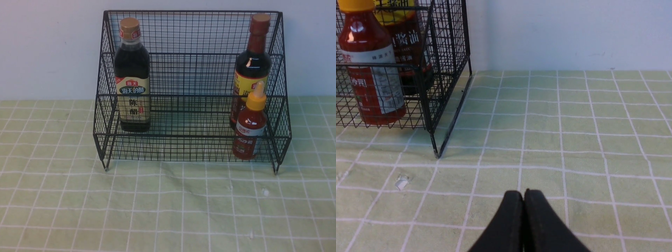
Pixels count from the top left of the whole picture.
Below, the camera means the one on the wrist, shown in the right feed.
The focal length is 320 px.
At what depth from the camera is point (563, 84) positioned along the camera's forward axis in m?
0.543

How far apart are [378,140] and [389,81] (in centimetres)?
10.7

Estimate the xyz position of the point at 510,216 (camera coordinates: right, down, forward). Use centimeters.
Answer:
(0.2, 2.7, 9.3)

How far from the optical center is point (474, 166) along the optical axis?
37.6cm

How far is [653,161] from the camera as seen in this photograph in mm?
373

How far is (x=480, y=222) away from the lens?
1.015ft

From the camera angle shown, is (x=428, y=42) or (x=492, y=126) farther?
(x=492, y=126)

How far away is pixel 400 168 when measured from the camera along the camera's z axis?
379 millimetres

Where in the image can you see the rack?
(436, 87)

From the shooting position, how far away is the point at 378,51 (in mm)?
336

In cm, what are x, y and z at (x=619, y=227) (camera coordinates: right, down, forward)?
(11.0, 9.6, 29.8)

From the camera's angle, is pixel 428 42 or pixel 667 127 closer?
pixel 428 42

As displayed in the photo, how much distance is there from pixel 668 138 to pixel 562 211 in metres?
0.193

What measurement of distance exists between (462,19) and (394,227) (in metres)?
0.340

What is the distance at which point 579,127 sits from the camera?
1.438 feet

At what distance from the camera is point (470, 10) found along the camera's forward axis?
537 mm

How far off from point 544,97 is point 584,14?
0.156 m

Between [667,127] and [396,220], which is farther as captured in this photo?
[667,127]
